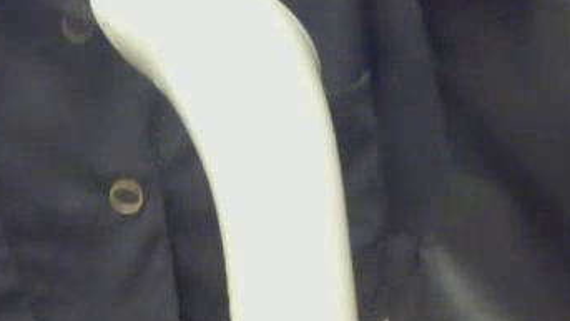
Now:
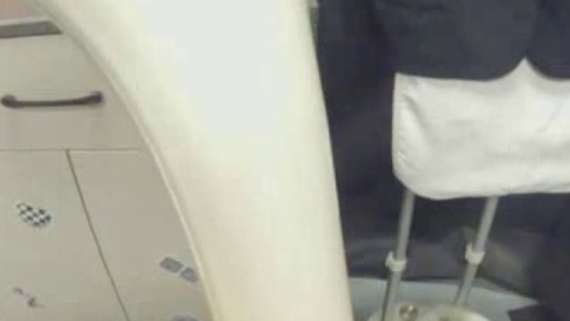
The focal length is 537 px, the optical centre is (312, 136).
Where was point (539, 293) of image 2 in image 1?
out of view
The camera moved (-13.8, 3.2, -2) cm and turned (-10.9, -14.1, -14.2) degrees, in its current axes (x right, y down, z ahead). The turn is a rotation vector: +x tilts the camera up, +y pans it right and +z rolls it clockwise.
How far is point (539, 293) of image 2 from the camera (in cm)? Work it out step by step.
Same point in image 1: out of view, so can't triangulate
Depth ≈ 55.2 cm
